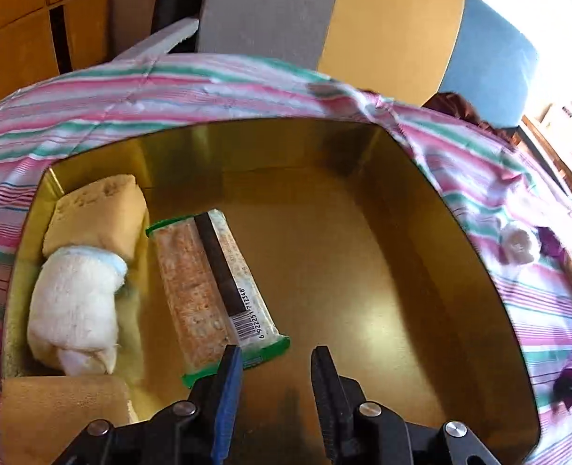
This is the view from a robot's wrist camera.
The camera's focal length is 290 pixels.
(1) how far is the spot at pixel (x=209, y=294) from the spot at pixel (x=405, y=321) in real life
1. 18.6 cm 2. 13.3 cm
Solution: 2.
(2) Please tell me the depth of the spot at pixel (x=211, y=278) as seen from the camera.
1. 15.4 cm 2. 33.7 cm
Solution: 1.
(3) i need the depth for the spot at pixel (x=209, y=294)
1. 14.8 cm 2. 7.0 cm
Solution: 1.
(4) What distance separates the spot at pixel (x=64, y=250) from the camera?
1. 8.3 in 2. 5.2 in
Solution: 2.
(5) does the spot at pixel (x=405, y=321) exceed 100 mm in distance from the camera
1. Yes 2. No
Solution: 1.
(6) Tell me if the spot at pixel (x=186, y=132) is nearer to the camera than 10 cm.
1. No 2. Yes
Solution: 1.
